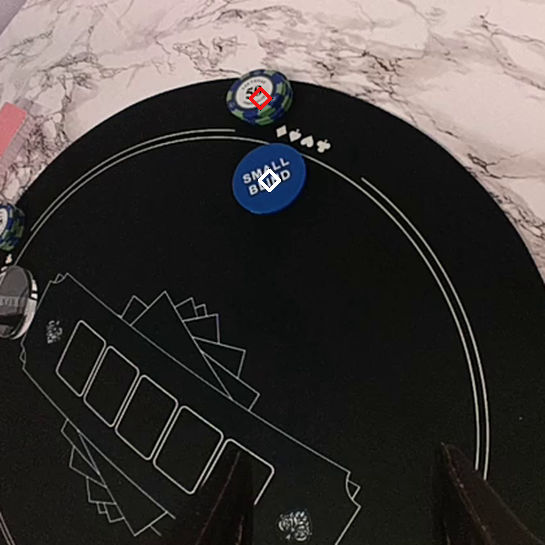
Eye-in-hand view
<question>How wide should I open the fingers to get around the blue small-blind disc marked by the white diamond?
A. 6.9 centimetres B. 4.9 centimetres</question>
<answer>B</answer>
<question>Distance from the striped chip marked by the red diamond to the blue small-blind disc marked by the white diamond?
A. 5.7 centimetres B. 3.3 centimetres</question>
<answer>A</answer>
